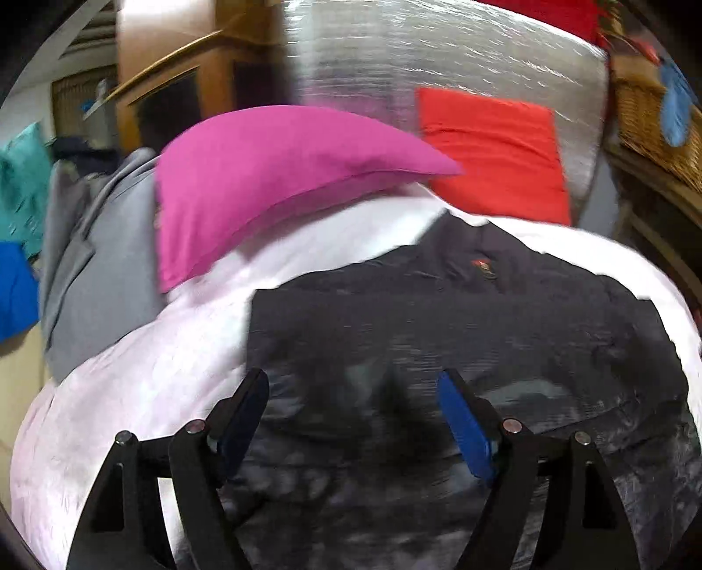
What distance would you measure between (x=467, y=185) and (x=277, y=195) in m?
0.432

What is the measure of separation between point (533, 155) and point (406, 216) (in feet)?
1.472

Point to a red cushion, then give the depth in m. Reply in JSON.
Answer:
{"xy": [492, 149], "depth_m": 0.493}

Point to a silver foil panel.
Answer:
(439, 53)

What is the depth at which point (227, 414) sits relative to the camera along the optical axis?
7.4 centimetres

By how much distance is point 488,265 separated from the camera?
0.961 ft

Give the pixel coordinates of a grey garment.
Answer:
(87,272)

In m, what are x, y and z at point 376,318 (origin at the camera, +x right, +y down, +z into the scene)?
(0.019, 0.015, 0.200)

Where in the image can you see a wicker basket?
(654, 119)

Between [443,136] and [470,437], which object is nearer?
[470,437]

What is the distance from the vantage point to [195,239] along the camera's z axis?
23.3 cm

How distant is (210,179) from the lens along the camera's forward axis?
0.226 metres

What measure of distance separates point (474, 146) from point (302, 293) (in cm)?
55.5

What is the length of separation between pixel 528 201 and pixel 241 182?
1.876ft

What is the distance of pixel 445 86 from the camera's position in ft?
1.712

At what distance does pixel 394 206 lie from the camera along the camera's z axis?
14.00 inches

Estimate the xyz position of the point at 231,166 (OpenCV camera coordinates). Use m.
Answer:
(-0.122, -0.135, 0.232)

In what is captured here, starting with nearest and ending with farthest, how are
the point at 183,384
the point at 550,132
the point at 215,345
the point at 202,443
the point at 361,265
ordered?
the point at 202,443 → the point at 183,384 → the point at 215,345 → the point at 361,265 → the point at 550,132

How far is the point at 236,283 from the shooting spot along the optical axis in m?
0.328

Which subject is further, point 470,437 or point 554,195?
point 554,195

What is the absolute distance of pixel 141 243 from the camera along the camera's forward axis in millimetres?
300

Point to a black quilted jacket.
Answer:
(483, 333)

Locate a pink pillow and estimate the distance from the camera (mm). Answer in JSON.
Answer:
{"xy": [272, 176], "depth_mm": 250}
